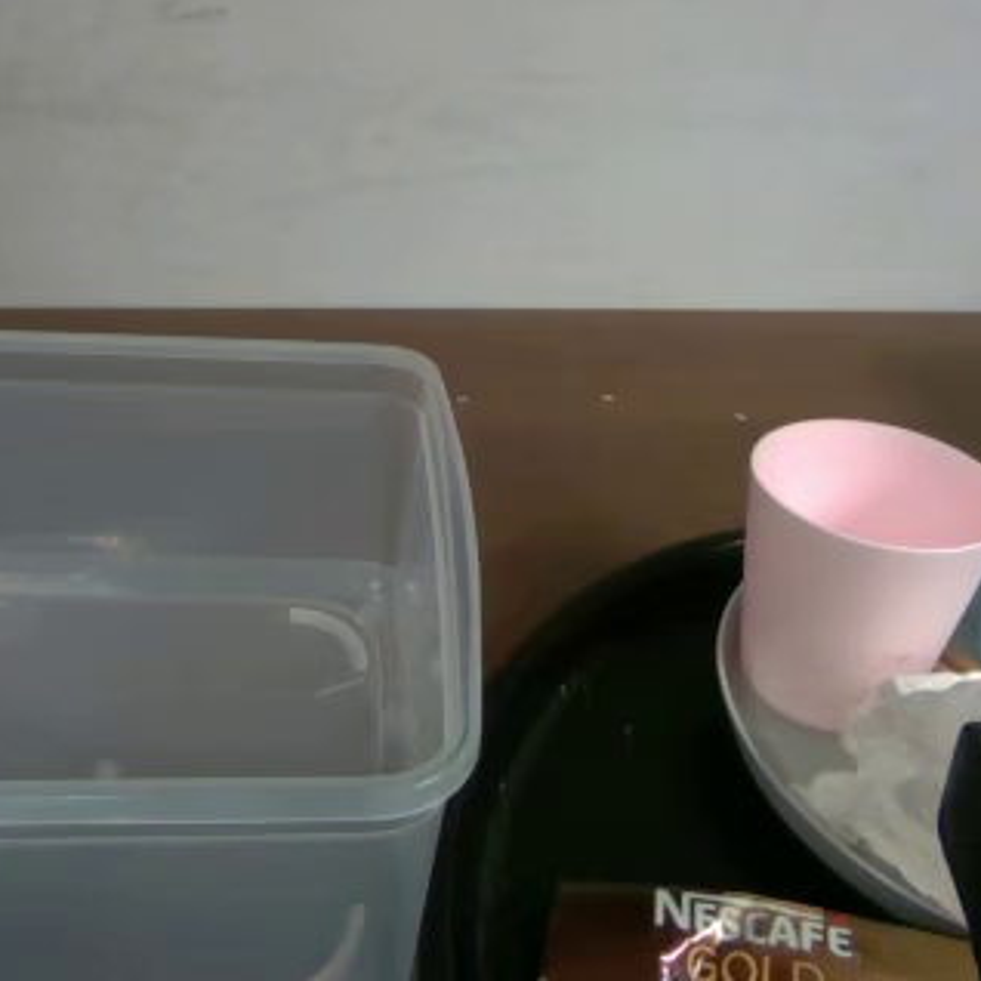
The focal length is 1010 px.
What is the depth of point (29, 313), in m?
0.597
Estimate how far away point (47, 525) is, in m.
0.368
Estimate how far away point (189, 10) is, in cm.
53.6
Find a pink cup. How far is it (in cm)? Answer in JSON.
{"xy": [877, 606], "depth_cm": 29.8}
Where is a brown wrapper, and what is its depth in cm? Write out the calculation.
Pixel: (630, 933)
Edge pixels: (550, 933), (923, 933)
Size in pixels = 923 - 550 = 373 px
True size ≈ 9.6 cm
Depth = focal length · true size / size in pixels = 1010 · 9.6 / 373 = 26.0 cm
